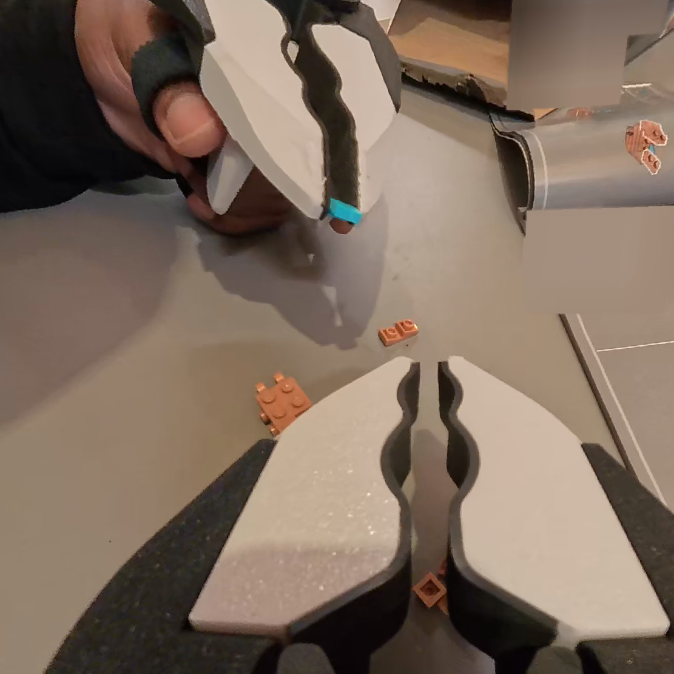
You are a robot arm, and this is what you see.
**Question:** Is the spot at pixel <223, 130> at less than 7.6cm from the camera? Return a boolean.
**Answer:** False

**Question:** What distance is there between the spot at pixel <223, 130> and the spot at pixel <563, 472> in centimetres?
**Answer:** 15.5cm.

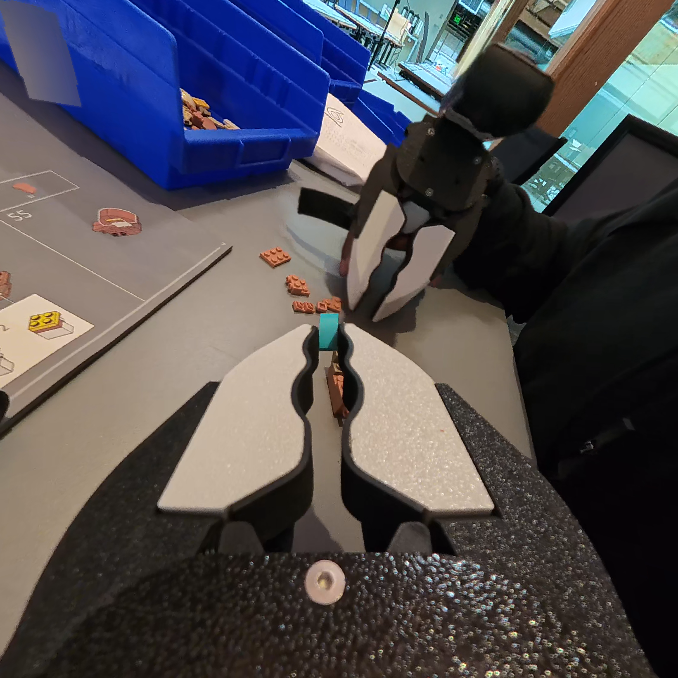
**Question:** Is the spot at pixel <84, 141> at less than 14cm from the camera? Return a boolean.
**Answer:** False

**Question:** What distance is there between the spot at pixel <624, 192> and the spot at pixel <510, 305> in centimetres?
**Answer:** 54.3cm.

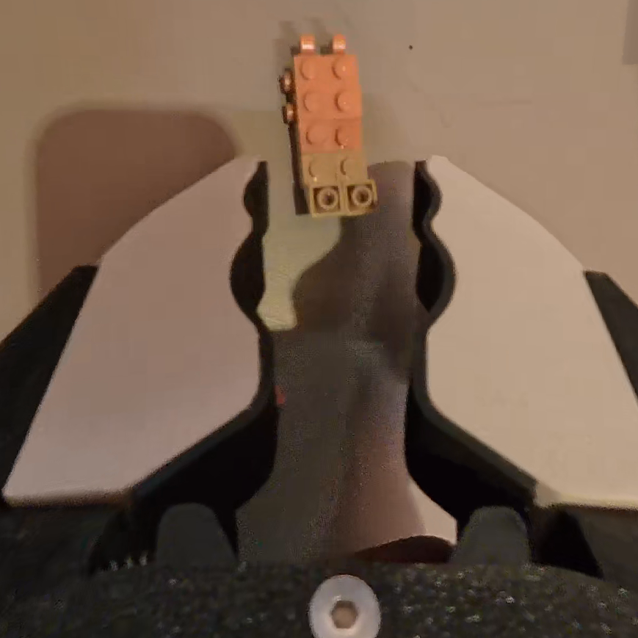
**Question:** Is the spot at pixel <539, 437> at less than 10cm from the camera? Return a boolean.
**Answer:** True

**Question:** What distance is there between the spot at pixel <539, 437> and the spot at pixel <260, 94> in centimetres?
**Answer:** 11.3cm.

